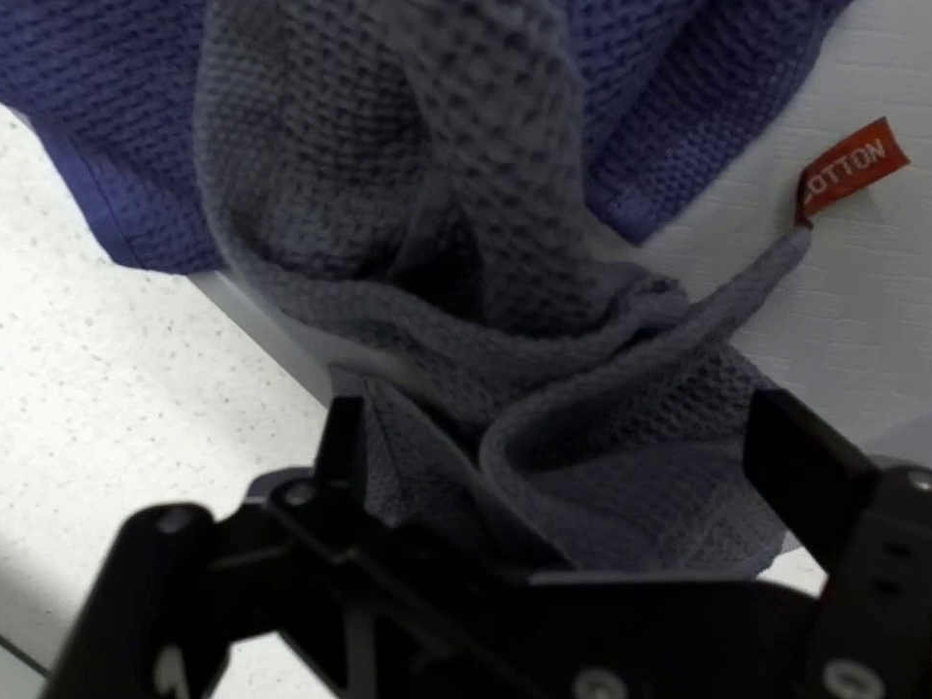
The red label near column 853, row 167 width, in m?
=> Approximately 0.013 m.
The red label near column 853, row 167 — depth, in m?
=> Estimated at 0.183 m.
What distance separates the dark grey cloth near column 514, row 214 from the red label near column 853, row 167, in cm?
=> I'd say 10.9 cm.
